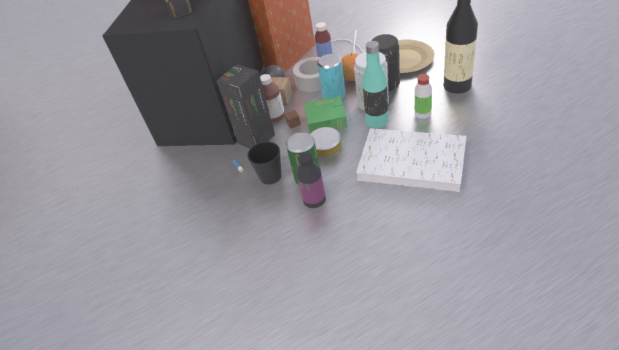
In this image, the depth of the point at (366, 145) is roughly 1.21 m.
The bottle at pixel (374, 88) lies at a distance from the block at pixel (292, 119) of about 0.25 m.
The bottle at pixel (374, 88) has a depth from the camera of 1.20 m.
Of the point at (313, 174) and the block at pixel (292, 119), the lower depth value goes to the point at (313, 174).
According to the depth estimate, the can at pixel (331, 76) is 1.32 m from the camera.
